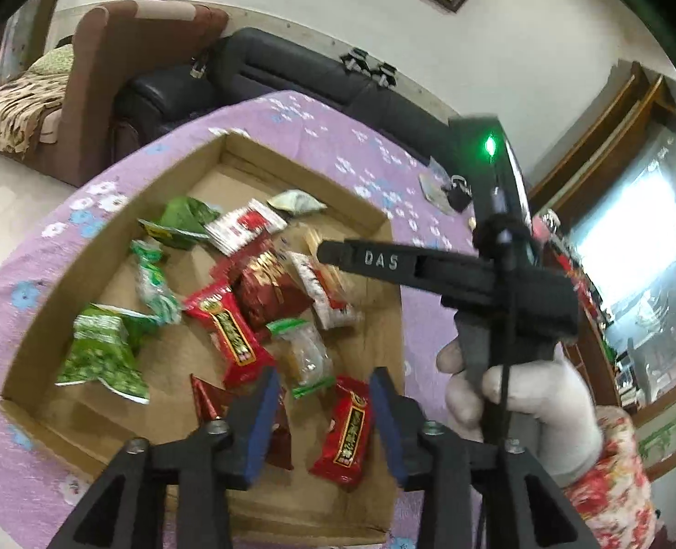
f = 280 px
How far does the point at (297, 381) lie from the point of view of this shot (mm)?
155 mm.

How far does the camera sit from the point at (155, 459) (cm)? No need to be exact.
5 cm.

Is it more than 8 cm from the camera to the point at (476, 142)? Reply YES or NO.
YES.

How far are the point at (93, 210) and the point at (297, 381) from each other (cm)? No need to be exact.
20 cm.

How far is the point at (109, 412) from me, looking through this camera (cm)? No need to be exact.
9 cm.

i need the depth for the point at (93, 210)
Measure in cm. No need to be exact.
15 cm.

